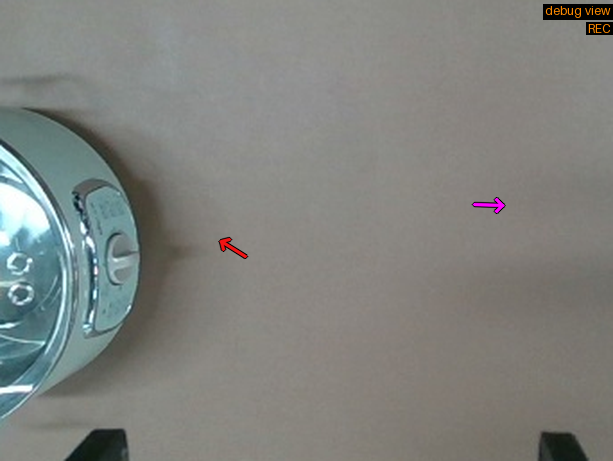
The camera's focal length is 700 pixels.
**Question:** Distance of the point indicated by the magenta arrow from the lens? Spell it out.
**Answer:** Sixty centimetres

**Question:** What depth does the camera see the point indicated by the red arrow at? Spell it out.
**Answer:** Sixty-four centimetres

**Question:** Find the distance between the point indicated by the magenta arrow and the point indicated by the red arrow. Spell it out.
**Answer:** Twenty-five centimetres

